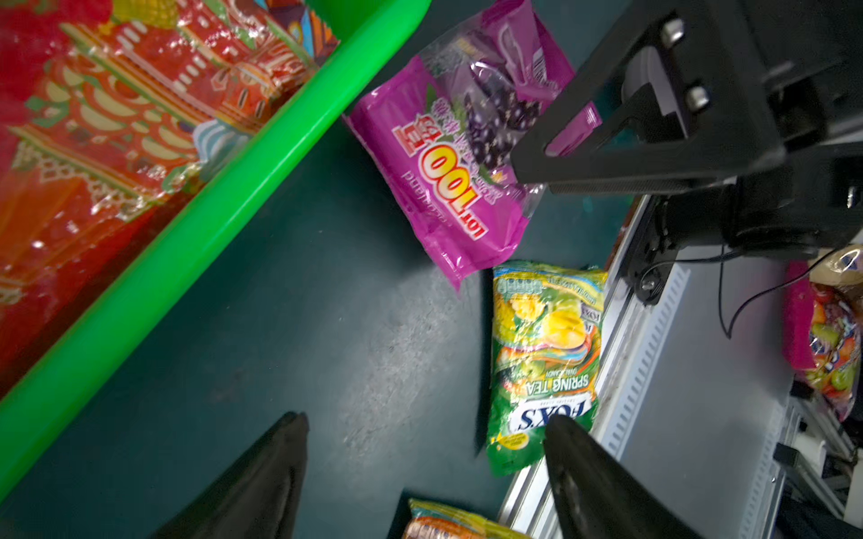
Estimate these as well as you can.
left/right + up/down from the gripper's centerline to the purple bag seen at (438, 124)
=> To line the gripper up with the purple bag, it should move 0.7 cm right and 7.5 cm up.
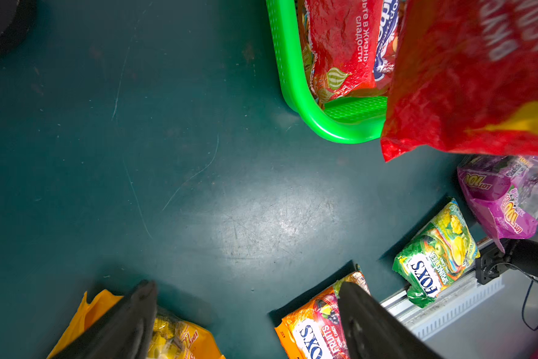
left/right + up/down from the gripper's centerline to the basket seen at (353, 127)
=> To line the gripper up with the basket, it should move 9.4 cm right and 4.3 cm up.
